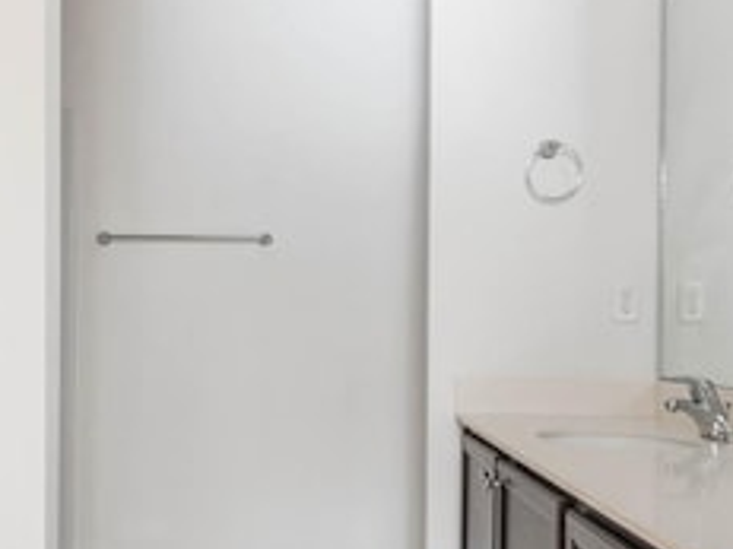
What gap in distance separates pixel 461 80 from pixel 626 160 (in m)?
0.50

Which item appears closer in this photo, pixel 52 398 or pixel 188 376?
pixel 52 398

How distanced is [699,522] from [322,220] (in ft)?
7.78

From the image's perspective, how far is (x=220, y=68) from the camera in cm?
329

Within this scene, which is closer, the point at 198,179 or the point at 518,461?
the point at 518,461

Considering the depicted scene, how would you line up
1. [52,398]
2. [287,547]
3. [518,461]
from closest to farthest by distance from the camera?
[518,461] < [52,398] < [287,547]

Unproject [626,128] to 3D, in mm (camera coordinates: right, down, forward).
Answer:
(700, -384, 2471)

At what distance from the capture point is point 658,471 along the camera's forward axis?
1.43 metres

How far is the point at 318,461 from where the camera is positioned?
3.20m

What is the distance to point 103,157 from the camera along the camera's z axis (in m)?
3.25

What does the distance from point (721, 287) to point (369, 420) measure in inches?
57.5

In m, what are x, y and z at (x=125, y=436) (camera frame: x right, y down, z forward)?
(-0.90, 0.61, 3.17)

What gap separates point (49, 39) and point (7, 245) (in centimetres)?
50

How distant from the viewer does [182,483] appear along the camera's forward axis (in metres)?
3.16

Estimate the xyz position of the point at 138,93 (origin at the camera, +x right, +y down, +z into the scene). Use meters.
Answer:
(-0.85, -0.65, 3.27)

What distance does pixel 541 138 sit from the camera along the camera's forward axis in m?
2.45

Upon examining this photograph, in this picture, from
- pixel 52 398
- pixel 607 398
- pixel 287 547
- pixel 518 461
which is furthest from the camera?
pixel 287 547

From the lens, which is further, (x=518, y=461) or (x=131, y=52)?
(x=131, y=52)

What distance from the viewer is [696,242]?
2264 mm

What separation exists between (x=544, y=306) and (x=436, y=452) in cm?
50

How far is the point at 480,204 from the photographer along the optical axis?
2.42 m

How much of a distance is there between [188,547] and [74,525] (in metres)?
0.43

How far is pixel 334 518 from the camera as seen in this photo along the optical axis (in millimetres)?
3175
